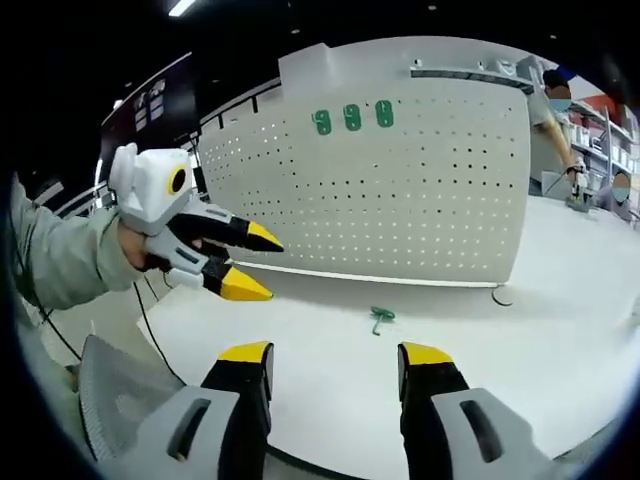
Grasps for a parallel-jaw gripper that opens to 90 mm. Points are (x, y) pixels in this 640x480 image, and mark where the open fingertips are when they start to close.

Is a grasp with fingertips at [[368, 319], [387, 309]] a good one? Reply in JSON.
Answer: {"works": true}

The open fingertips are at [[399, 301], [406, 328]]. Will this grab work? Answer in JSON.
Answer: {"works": false, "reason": "misses"}

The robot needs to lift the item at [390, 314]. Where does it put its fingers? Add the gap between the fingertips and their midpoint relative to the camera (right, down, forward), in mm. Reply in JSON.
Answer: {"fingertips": [[380, 304], [386, 332]], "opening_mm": 64, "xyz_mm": [84, 118, 329]}

